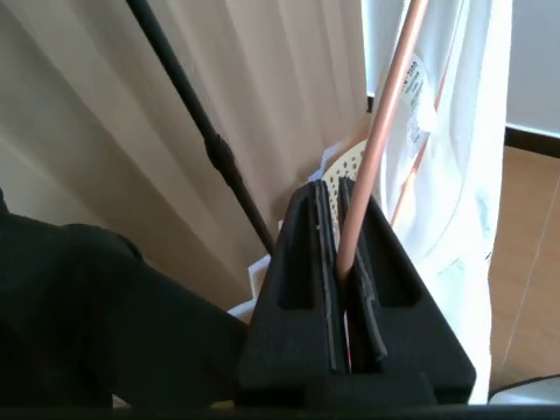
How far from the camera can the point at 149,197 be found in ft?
2.69

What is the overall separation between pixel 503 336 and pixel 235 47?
40.86 inches

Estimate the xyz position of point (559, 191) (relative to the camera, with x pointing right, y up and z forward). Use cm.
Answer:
(96.5, 6.3, 123.2)

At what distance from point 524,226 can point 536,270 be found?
16.2 centimetres

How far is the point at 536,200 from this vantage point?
1241 millimetres

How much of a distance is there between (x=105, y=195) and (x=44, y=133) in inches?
6.34

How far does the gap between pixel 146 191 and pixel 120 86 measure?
22.4 centimetres

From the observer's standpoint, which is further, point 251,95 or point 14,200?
point 251,95

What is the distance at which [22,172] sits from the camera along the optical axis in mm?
611

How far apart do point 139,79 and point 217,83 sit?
0.607 feet

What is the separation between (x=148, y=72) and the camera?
69.2 centimetres

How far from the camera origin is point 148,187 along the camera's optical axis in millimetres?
808

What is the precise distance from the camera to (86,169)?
2.256 feet

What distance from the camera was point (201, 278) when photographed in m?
1.06

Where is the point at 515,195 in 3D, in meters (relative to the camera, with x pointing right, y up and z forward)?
(0.831, 0.052, 1.274)

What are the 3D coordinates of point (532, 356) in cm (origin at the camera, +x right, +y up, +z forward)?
(68.4, -39.8, 97.0)

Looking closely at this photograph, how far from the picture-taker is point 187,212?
0.92 metres

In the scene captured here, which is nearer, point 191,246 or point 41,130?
point 41,130

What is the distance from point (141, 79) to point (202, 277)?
567 millimetres

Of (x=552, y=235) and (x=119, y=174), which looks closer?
(x=119, y=174)

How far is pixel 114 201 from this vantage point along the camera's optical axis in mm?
758
